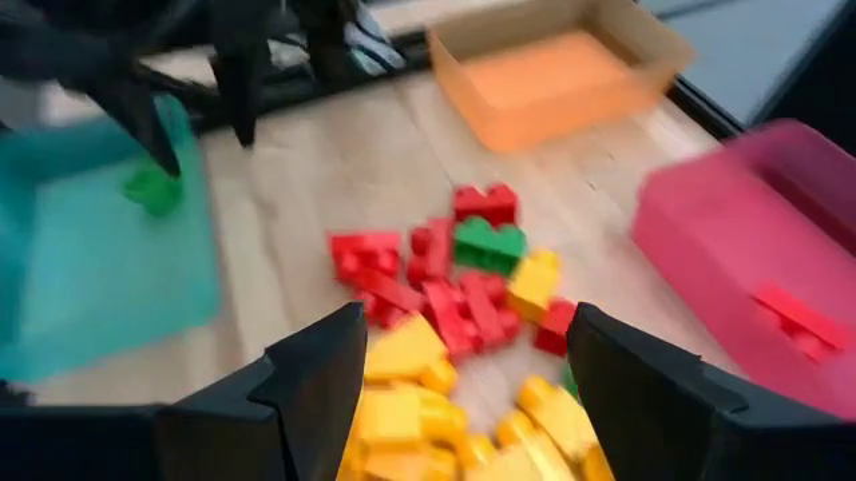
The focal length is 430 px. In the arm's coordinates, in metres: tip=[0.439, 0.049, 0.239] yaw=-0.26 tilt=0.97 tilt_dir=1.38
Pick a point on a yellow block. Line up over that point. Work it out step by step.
Yellow block: pixel (532, 285)
Going straight down, the gripper lands at: (478, 457)
Error right in the picture ≈ 0.053 m
Error up in the picture ≈ 0.128 m
Picture right, in the arm's axes = (cos(yaw), sin(yaw)) = (cos(-0.26), sin(-0.26)) = (0.966, -0.257)
Picture up, in the arm's axes = (-sin(yaw), cos(yaw)) = (0.257, 0.966)
Move = error right × picture right + error up × picture up = 0.053 × (0.966, -0.257) + 0.128 × (0.257, 0.966) = (0.084, 0.110) m
Target = tip + move = (0.439, 0.049) + (0.084, 0.110) = (0.523, 0.159) m
Length of the move = √(0.084² + 0.110²) = 0.138 m
Lined up to begin with (within 0.02 m)? 0.138 ≥ 0.02, so no
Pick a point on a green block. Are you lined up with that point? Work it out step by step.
Green block: pixel (488, 249)
Going straight down, the gripper lands at: (478, 457)
Error right in the picture ≈ 0.020 m
Error up in the picture ≈ 0.164 m
Picture right, in the arm's axes = (cos(yaw), sin(yaw)) = (cos(-0.26), sin(-0.26)) = (0.966, -0.257)
Picture up, in the arm's axes = (-sin(yaw), cos(yaw)) = (0.257, 0.966)
Move = error right × picture right + error up × picture up = 0.020 × (0.966, -0.257) + 0.164 × (0.257, 0.966) = (0.061, 0.153) m
Target = tip + move = (0.439, 0.049) + (0.061, 0.153) = (0.500, 0.202) m
Length of the move = √(0.061² + 0.153²) = 0.165 m
Lined up (within 0.02 m)? 0.165 ≥ 0.02, so no
